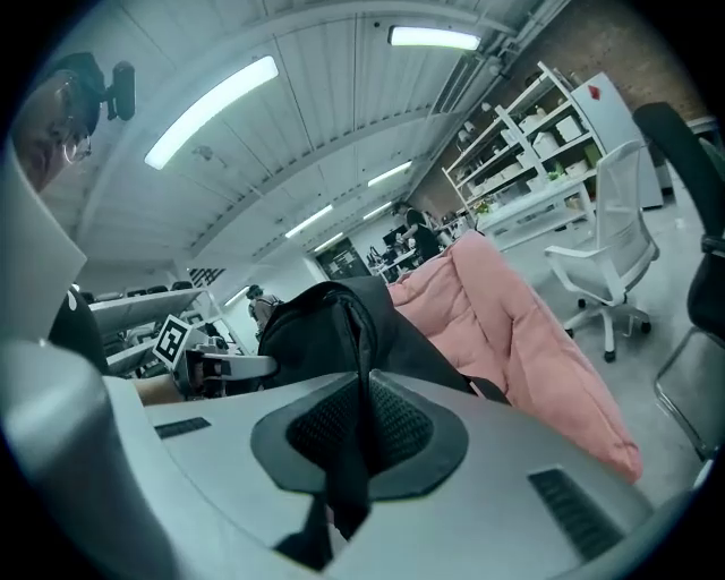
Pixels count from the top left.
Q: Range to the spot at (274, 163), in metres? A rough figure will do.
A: 2.00 m
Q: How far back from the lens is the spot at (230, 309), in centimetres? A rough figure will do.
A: 446 cm
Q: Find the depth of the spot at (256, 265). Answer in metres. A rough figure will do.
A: 4.46 m
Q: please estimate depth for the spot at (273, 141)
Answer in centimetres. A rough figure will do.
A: 161 cm
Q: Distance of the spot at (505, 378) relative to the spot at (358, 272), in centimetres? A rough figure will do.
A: 510 cm
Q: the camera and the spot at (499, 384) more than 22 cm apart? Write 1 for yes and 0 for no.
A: 1
